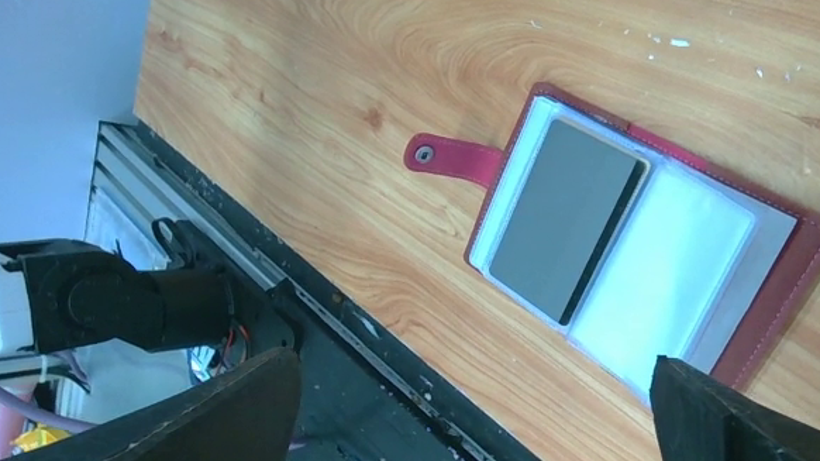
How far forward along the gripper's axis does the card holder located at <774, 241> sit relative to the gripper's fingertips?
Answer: 8.2 centimetres
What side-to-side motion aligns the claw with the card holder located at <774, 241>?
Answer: right: 11.3 centimetres
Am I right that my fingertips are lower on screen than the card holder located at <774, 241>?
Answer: yes
